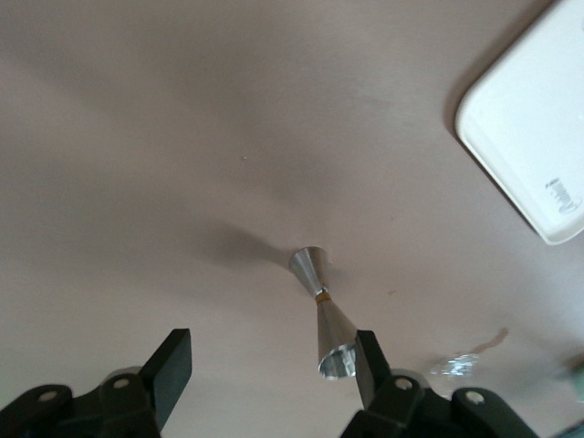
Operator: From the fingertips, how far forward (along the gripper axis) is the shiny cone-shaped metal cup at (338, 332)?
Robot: About 115 millimetres
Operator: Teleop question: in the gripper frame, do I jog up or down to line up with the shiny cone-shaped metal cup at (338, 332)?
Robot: Down
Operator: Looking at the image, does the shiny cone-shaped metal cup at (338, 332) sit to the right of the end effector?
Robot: Yes
